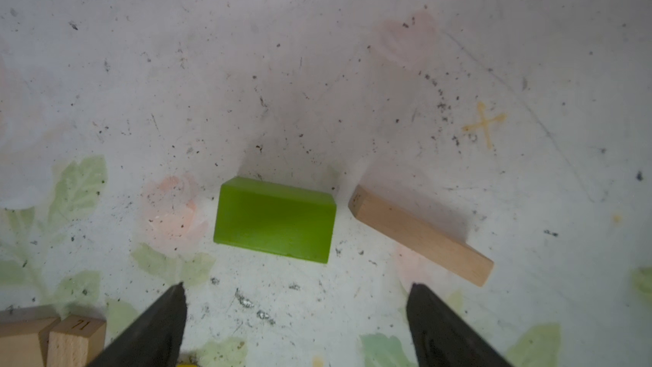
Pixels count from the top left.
* **the tan bar located at (420,235) from gripper fingertips (cm):** 7.8
* **the green block located at (274,219) from gripper fingertips (cm):** 4.4
